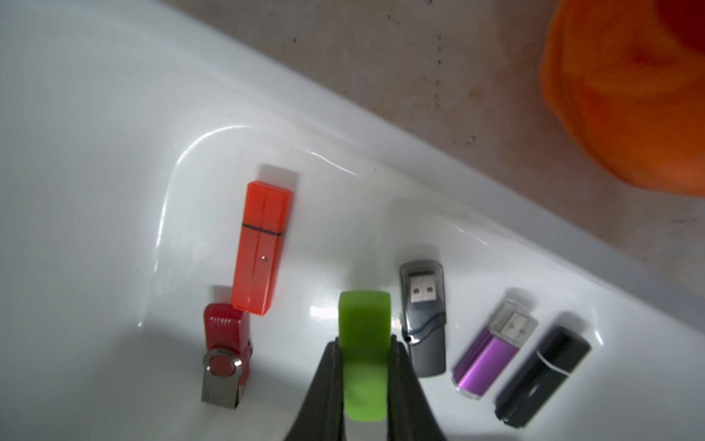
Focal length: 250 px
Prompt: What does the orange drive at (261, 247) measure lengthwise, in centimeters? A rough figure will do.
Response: around 6 centimeters

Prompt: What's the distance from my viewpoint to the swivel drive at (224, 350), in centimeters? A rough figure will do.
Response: around 12 centimeters

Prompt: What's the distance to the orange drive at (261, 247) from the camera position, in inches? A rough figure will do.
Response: around 4 inches

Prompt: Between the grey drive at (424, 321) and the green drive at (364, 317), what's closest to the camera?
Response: the green drive

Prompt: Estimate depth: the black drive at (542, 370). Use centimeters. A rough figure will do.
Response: around 12 centimeters

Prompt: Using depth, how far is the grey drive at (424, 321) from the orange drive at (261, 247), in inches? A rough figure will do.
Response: around 3 inches

